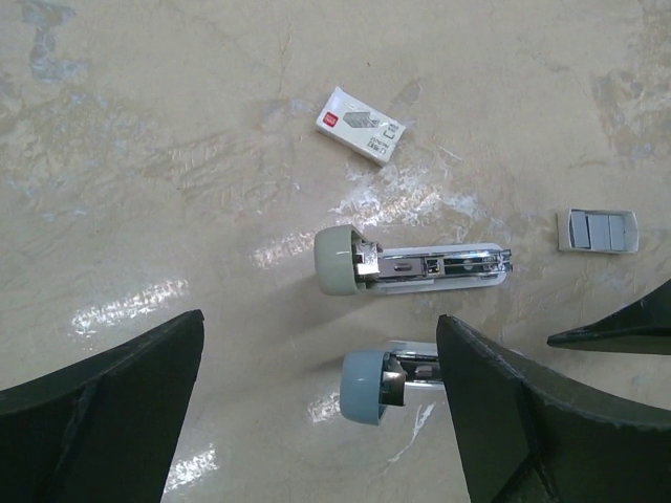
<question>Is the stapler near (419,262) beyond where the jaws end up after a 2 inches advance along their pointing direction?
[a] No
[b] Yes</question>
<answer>b</answer>
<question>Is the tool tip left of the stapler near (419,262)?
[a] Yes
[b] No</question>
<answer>a</answer>
